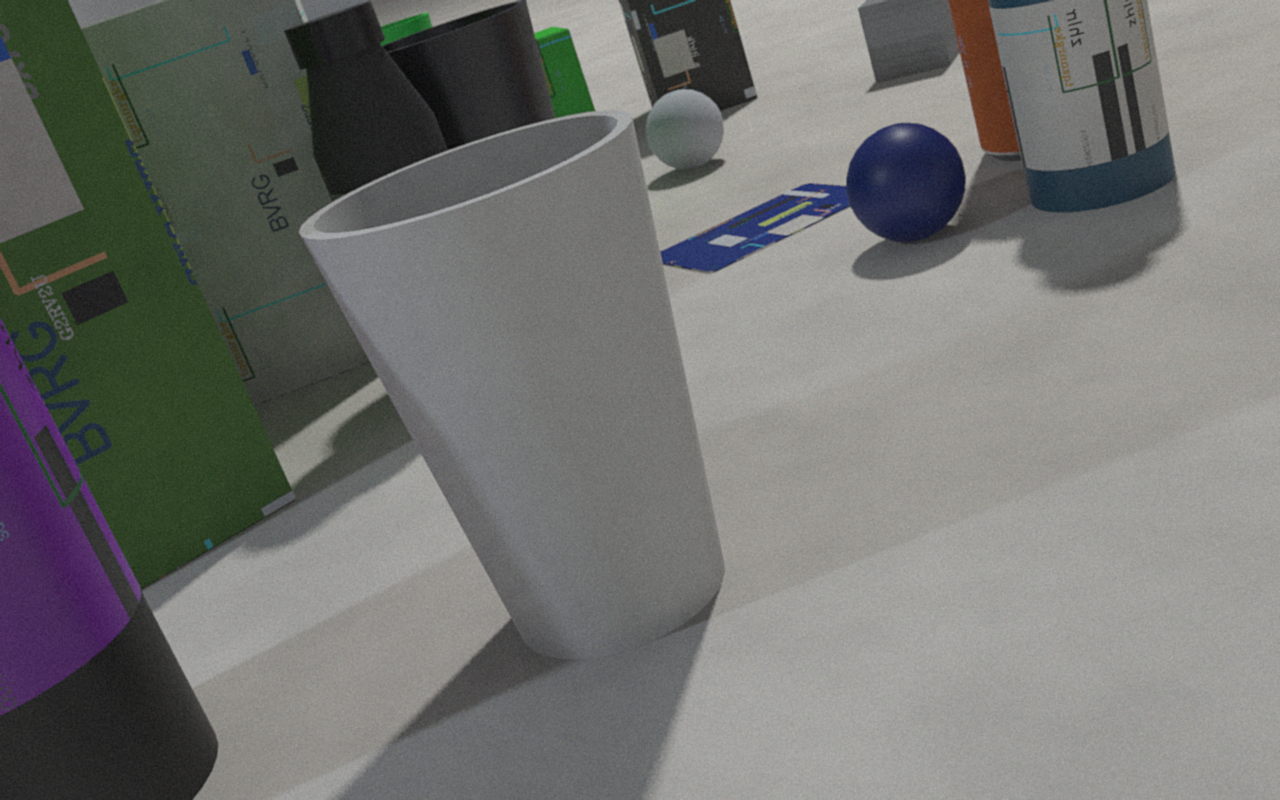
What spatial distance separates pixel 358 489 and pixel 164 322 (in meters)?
0.076

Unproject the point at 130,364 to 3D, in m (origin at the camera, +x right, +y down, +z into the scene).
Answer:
(-0.148, -0.010, 0.385)

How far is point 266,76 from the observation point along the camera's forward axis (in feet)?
1.634

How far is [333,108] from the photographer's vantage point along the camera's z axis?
42.9cm

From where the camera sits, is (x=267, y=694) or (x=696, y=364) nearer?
(x=267, y=694)

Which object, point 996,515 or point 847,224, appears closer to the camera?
point 996,515

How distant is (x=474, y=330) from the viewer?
0.245 meters

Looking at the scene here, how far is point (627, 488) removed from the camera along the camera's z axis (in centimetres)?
26.5

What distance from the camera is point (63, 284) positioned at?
372 millimetres

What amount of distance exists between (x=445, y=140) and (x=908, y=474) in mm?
234

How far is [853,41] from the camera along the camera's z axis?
0.885 meters

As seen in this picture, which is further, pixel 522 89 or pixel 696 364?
pixel 522 89

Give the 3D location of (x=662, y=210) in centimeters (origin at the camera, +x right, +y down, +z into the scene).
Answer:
(1.1, -8.9, 62.2)

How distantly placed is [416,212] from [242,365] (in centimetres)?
25.9

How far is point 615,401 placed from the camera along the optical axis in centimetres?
25.8

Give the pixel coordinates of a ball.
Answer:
[684, 129]

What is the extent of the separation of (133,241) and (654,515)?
19.9cm

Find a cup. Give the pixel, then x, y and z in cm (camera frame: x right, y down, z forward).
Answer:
(539, 373), at (-1.9, -0.5, 25.0)

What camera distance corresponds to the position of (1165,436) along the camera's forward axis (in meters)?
0.291
